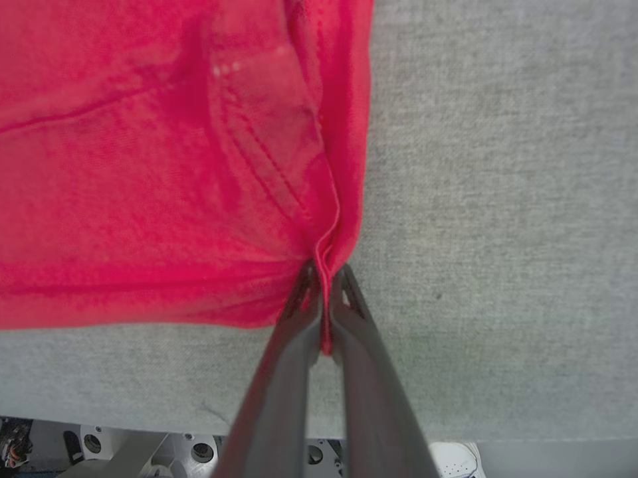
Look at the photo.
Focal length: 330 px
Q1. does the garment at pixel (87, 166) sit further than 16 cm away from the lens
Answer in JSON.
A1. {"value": false}

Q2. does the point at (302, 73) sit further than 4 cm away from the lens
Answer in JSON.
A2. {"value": true}

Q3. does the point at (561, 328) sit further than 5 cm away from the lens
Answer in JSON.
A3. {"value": true}

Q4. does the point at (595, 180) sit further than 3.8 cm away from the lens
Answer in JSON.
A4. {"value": true}

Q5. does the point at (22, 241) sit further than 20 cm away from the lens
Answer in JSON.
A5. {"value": false}

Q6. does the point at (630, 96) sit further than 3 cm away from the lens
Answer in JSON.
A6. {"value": true}

